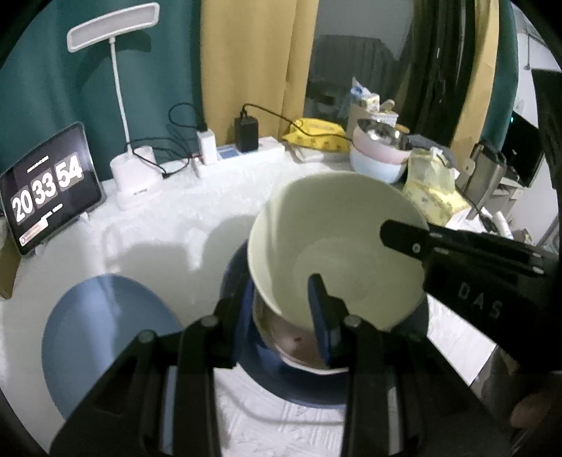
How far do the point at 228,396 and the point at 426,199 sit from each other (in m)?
0.41

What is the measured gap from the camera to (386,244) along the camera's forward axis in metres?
0.13

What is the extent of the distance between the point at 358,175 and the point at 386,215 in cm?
3.8

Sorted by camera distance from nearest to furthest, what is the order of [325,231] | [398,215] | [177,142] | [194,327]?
[194,327]
[398,215]
[325,231]
[177,142]

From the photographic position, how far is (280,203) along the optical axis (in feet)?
0.51

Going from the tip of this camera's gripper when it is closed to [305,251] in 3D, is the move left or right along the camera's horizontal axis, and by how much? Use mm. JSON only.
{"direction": "right", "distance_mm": 22}

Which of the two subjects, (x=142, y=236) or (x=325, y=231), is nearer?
(x=325, y=231)

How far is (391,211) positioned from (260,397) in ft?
0.65

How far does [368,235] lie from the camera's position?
0.17 meters

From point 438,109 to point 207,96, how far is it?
1045 millimetres

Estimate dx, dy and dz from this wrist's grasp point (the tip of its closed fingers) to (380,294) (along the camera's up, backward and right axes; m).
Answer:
(-0.017, -0.016, 0.078)

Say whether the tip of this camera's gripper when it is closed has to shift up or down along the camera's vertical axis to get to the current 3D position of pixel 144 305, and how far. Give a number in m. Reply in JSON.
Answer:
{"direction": "down", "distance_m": 0.048}

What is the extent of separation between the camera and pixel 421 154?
0.30 metres

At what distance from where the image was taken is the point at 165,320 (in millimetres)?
175

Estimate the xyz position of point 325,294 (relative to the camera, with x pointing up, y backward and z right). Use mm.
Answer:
(-31, -95, 21)

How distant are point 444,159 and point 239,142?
42.1 centimetres

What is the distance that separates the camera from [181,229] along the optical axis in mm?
296

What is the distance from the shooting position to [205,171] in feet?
1.25

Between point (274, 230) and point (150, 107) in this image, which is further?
point (150, 107)

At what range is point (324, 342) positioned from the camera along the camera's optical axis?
7.3 centimetres

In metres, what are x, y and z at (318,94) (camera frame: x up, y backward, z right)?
(0.489, -0.678, 0.142)

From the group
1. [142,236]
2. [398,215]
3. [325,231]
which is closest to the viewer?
[398,215]

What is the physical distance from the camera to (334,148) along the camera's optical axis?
0.43 m

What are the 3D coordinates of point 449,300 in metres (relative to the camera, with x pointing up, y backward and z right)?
(-0.024, -0.050, 0.055)

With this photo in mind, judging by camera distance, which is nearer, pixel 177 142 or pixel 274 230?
pixel 274 230

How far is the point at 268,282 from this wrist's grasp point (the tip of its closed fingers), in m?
0.01

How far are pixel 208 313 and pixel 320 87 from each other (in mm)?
784
